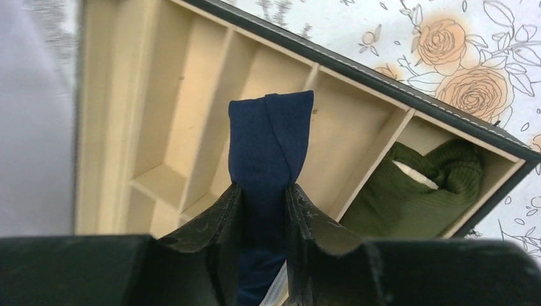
The point at <147, 39> sits 19.5 centimeters from the camera.
Of the pair the point at <71, 259> and the point at <254, 27>, the one farther out is the point at <254, 27>.
From where the picture was taken, the point at <466, 125> is about 13.8 centimeters away.
